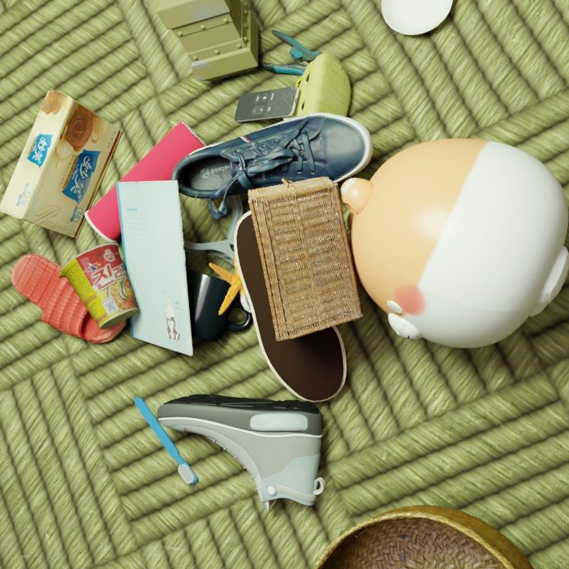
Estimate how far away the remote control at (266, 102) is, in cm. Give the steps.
Edges: (236, 110), (297, 100)
Physical size parallel to the image plane ≈ 9.5 cm
Size in pixels = √((297 − 236)² + (110 − 100)²) = 62 px
Focal length ≈ 740 px
Depth = focal length × physical size ÷ size in pixels = 740 × 9.5 ÷ 62 = 113.4 cm
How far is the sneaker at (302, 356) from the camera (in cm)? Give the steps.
Edges: (232, 237), (343, 385)
Physical size parallel to the image plane ≈ 27.3 cm
Size in pixels = √((343 − 232)² + (385 − 237)²) = 185 px
Depth = focal length × physical size ÷ size in pixels = 740 × 27.3 ÷ 185 = 109.2 cm
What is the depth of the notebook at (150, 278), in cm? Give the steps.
Edges: (148, 181), (161, 347)
Physical size parallel to the image plane ≈ 25.3 cm
Size in pixels = √((161 − 148)² + (347 − 181)²) = 167 px
Depth = focal length × physical size ÷ size in pixels = 740 × 25.3 ÷ 167 = 112.1 cm
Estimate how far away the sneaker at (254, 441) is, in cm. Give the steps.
Edges: (156, 417), (322, 426)
Physical size parallel to the image plane ≈ 24.5 cm
Size in pixels = √((322 − 156)² + (426 − 417)²) = 166 px
Depth = focal length × physical size ÷ size in pixels = 740 × 24.5 ÷ 166 = 109.2 cm
